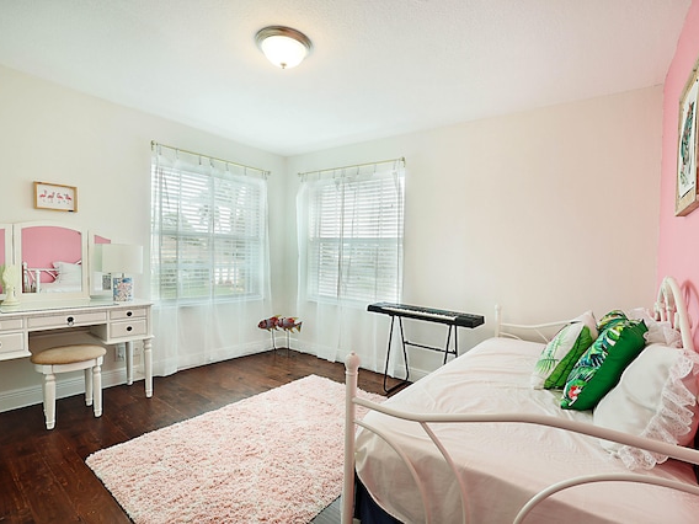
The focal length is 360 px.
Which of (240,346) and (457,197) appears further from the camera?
(240,346)

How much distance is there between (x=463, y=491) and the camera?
1.07 metres

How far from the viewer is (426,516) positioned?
1.12 m

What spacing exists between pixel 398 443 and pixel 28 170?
335cm

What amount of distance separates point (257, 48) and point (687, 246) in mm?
2549

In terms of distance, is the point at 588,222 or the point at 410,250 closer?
the point at 588,222

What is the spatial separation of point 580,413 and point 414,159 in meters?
2.72

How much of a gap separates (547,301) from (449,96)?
1.81m

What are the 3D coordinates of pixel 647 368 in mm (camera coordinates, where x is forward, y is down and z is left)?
(1200, 363, -1019)

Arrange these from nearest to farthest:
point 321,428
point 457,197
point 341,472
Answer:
point 341,472 < point 321,428 < point 457,197

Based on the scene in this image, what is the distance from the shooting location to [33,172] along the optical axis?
2844 mm

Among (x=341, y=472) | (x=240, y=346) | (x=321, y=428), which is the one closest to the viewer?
(x=341, y=472)

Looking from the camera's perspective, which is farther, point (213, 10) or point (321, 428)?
point (321, 428)

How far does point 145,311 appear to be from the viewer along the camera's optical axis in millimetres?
3076

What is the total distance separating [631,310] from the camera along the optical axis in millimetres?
2343

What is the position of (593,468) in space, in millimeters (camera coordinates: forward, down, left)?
(1083, 632, -750)

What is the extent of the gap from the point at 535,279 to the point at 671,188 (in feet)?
3.51

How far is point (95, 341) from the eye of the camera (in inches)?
121

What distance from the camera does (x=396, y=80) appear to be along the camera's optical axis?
8.44ft

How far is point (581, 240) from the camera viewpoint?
2.69 meters

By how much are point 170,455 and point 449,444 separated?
5.92 feet

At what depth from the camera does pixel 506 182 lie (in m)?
3.04

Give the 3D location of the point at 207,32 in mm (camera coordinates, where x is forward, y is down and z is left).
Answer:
(2083, -1320, 814)
